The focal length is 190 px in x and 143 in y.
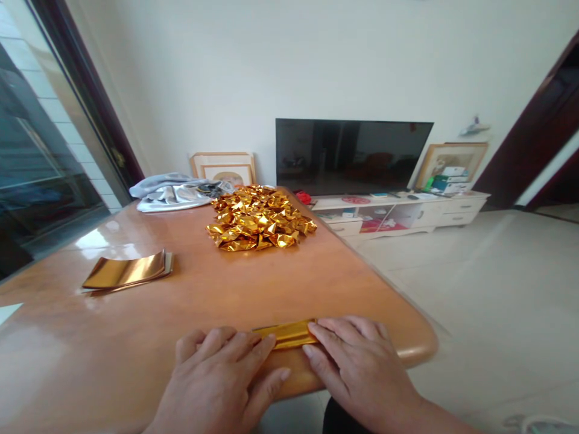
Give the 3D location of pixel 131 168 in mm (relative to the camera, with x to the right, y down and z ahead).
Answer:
(-1027, -413, 1221)

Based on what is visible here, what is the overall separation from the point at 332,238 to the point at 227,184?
87.1 cm

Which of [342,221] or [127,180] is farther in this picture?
[342,221]

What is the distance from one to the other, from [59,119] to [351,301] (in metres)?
1.776

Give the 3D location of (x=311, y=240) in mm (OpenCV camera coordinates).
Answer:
(65, 96, 584)

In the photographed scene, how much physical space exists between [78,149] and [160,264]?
4.644ft

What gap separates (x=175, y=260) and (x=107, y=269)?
127 mm

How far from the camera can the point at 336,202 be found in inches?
66.44

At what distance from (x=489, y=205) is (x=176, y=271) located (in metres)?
3.047

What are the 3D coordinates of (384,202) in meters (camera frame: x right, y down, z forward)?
(0.818, -0.161, 1.707)

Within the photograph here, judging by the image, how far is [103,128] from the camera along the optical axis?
3.455 ft

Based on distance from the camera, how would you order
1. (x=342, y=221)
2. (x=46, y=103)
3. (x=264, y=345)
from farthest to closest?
(x=342, y=221) > (x=46, y=103) > (x=264, y=345)

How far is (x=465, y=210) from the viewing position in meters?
2.085

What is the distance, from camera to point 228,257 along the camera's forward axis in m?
0.497

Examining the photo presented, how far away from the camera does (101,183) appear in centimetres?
129.4

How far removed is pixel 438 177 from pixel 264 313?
238.9cm

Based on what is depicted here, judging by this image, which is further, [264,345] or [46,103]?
[46,103]

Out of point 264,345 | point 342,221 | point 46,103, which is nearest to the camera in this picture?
point 264,345

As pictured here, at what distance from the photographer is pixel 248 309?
0.326 m

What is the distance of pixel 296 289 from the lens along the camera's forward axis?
37.8 centimetres

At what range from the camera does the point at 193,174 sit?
157.2 centimetres

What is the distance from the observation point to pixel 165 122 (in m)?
1.436

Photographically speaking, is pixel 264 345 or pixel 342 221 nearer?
pixel 264 345
